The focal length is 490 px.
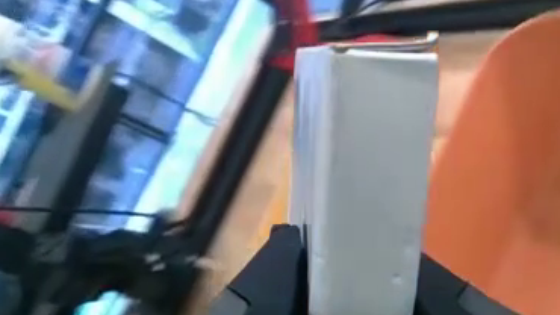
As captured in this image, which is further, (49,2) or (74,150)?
(49,2)

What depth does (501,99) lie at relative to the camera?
0.275 metres

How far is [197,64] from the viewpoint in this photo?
338.3 centimetres

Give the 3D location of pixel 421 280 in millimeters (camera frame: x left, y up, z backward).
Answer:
(-22, -19, -76)

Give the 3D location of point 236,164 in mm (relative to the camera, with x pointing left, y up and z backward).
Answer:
(55, -9, -634)

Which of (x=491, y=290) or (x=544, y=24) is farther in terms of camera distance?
(x=491, y=290)

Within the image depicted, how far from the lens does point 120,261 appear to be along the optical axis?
0.577 m

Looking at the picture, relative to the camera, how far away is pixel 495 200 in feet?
0.937

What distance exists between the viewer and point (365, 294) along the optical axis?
0.070m

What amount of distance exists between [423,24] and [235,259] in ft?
1.059

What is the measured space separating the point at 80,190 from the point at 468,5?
28.67 inches

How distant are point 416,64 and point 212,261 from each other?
57.1cm

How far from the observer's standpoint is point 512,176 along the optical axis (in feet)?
0.953

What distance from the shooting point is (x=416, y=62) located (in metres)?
0.064

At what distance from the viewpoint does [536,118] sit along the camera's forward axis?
0.287 m

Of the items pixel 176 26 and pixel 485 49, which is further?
pixel 176 26

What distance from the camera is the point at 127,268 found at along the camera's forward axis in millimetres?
580

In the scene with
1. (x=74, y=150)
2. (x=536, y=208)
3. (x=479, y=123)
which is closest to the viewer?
(x=479, y=123)

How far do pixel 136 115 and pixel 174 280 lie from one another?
114.15 inches

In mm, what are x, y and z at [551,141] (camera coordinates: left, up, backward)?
(-168, 10, -299)

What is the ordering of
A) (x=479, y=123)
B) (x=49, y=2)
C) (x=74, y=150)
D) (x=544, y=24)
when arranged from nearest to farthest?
1. (x=544, y=24)
2. (x=479, y=123)
3. (x=74, y=150)
4. (x=49, y=2)

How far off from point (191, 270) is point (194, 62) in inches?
114.59

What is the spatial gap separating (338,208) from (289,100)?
556 millimetres
